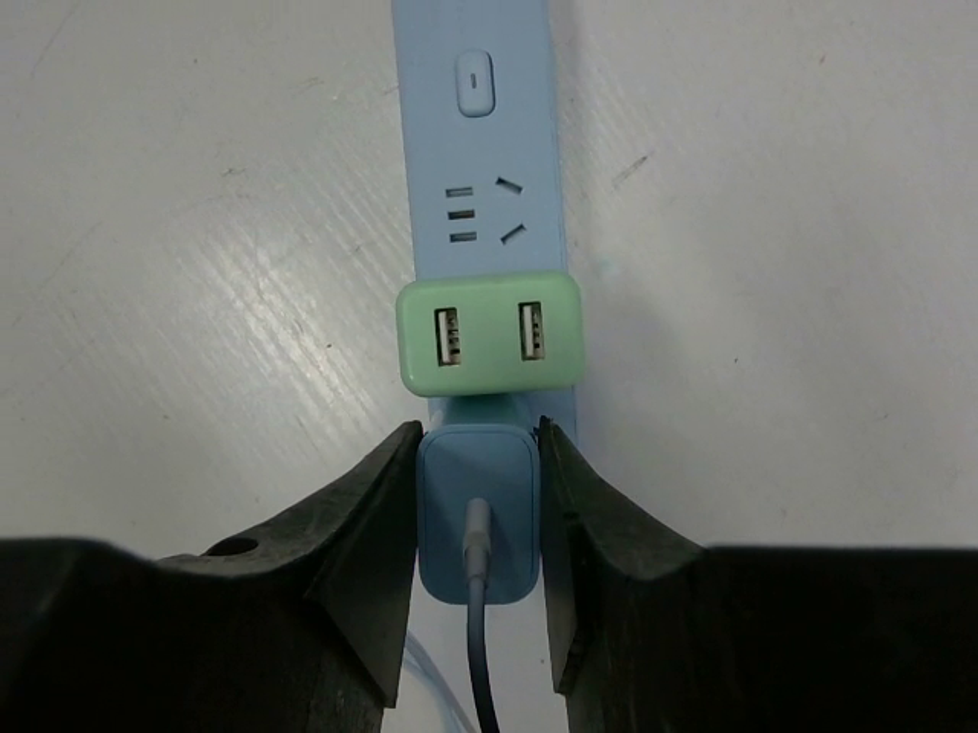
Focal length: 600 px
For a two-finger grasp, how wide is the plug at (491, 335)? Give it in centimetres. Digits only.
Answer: 2.4
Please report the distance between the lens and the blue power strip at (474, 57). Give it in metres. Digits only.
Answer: 0.163
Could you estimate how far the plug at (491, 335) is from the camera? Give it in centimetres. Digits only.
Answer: 12.6
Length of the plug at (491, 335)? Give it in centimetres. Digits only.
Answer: 3.8
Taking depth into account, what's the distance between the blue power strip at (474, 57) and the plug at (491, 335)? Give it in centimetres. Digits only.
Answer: 8.6
